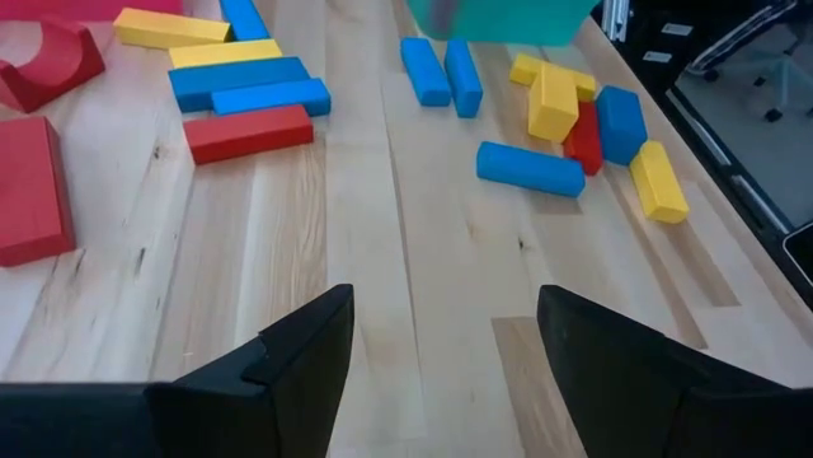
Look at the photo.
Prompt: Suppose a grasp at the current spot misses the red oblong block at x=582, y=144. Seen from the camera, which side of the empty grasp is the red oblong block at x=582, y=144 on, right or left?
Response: right

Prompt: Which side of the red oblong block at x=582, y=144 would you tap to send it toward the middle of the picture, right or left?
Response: right

